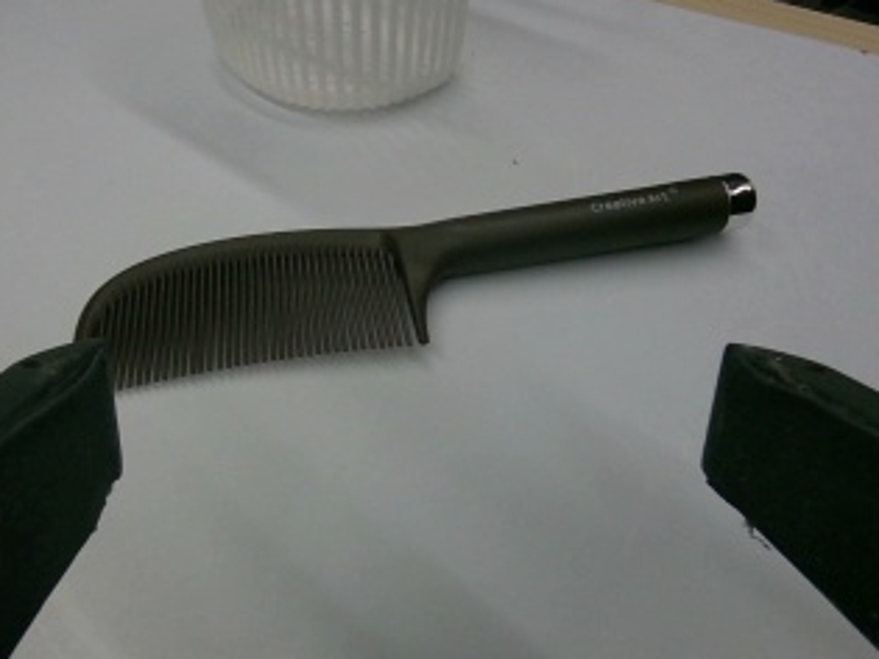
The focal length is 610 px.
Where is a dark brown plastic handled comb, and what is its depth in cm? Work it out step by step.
Location: (255, 300)
Endpoints: (78, 329), (721, 230)
Span in pixels = sqrt((721 - 78)^2 + (329 - 230)^2) = 651 px
Physical span: about 20.7 cm
Depth = focal length * physical span / span in pixels = 610 * 20.7 / 651 = 19.4 cm
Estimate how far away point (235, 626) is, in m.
0.136
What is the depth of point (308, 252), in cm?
19.6
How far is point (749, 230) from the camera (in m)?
0.208
